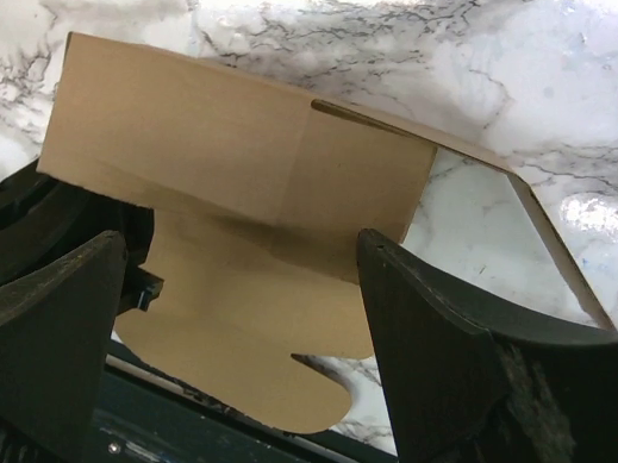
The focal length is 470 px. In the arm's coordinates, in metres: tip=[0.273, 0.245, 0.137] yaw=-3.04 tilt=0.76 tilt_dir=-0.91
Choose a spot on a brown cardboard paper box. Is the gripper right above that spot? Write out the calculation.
Brown cardboard paper box: at (263, 176)
Where the gripper would land: (260, 226)
Gap right in the picture ≈ 0.000 m
Gap up in the picture ≈ 0.018 m
Picture right, in the arm's axes = (cos(yaw), sin(yaw)) = (cos(-3.04), sin(-3.04)) = (-0.995, -0.101)
Picture up, in the arm's axes = (-sin(yaw), cos(yaw)) = (0.101, -0.995)
Move = gap right * picture right + gap up * picture up = 0.000 * (-0.995, -0.101) + 0.018 * (0.101, -0.995) = (0.002, -0.018) m
Goal = tip + move = (0.273, 0.245) + (0.002, -0.018) = (0.275, 0.227) m
Distance to move = sqrt(0.002^2 + (-0.018)^2) = 0.018 m
Lined up (within 0.02 m)? 0.018 < 0.02, so yes
